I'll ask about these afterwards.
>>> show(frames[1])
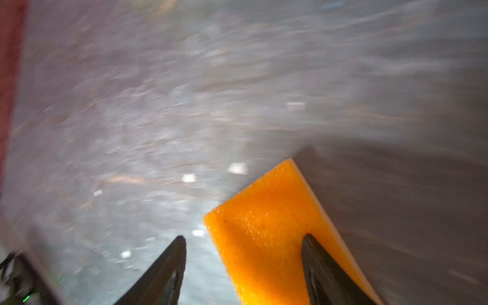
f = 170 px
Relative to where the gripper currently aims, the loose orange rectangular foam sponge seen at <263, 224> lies 14 mm to the right and 7 mm up.
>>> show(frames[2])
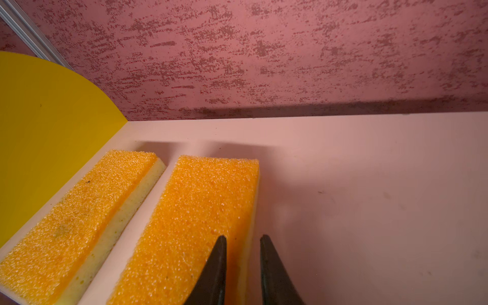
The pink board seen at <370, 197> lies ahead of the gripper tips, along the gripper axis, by 29 mm.
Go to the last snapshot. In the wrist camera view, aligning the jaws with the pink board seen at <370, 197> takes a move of 91 mm to the right and 5 mm up.
